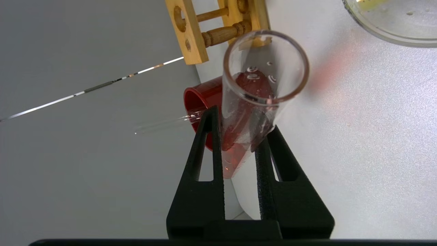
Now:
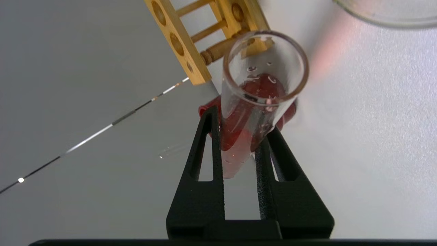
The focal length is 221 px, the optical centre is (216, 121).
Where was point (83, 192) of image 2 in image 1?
[38, 159]
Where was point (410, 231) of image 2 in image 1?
[353, 229]
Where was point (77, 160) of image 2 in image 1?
[37, 123]
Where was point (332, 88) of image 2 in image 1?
[316, 93]
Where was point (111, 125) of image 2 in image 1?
[82, 92]
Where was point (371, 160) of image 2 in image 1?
[335, 164]
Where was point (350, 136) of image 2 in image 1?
[322, 140]
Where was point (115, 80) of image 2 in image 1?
[96, 46]
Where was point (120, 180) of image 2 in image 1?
[83, 152]
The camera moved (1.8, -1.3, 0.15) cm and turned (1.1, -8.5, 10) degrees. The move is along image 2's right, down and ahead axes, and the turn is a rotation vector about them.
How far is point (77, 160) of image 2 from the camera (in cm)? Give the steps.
Same point in image 1: (37, 123)
Lens distortion: small
With the camera's turn undone = (37, 123) rotated by (-1.1, 8.5, -10) degrees = (88, 152)
Disparity in x = 88 − 77 = 11 px
Pixels from centre = 88 − 216 = -128 px
Depth = (focal length × move right − pixels from centre × move ahead) ÷ disparity = (221 × 1.8 − (-128) × 0.15) ÷ 11 = (397.8 − (-19.2)) ÷ 11 = 417 ÷ 11 = 37.9 cm
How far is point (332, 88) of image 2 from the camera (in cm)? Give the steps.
Same point in image 1: (316, 93)
Lens distortion: small
With the camera's turn undone = (316, 93) rotated by (-1.1, 8.5, -10) degrees = (351, 74)
Disparity in x = 351 − 332 = 19 px
Pixels from centre = 351 − 216 = 135 px
Depth = (focal length × move right − pixels from centre × move ahead) ÷ disparity = (221 × 1.8 − 135 × 0.15) ÷ 19 = (397.8 − 20.25) ÷ 19 = 377.55 ÷ 19 = 19.9 cm
